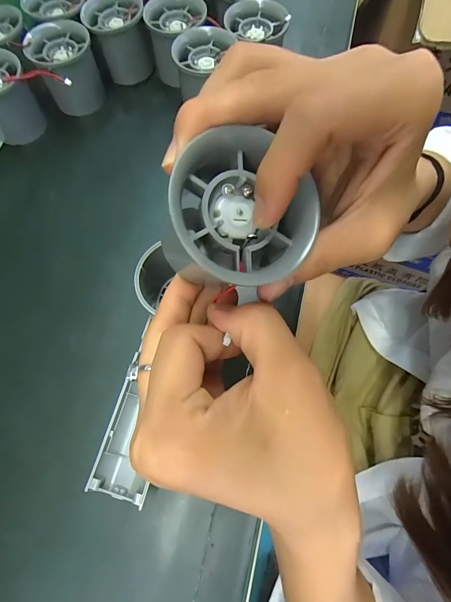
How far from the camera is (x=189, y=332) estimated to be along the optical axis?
0.390ft

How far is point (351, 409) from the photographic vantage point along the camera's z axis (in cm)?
36.1

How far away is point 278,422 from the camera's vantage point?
10.4 cm

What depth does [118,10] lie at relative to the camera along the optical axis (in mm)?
292

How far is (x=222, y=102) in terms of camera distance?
0.105m

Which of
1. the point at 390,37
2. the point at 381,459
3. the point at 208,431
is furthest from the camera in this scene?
the point at 390,37

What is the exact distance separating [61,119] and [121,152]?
7.3 cm

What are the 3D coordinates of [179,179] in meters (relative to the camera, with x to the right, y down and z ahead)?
(-0.015, -0.040, 0.107)

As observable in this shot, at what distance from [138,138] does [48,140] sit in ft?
0.289

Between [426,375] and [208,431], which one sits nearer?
[208,431]

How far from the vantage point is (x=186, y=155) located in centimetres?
10.5

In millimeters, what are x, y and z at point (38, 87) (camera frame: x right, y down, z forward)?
(-170, -194, 289)

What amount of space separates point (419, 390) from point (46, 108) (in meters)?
0.444

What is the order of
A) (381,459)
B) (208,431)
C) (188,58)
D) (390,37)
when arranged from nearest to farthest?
(208,431) < (188,58) < (381,459) < (390,37)

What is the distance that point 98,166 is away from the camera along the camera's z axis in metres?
0.298

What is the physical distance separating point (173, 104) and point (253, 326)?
27.9 cm

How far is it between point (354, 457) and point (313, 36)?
0.460 m

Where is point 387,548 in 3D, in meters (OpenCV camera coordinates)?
(0.150, 0.229, 0.299)

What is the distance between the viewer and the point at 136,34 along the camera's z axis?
28.7 cm

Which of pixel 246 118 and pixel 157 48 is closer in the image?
pixel 246 118

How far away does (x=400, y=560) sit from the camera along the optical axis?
277 millimetres

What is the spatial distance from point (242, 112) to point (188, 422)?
0.102 meters

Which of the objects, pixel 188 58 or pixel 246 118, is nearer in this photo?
pixel 246 118
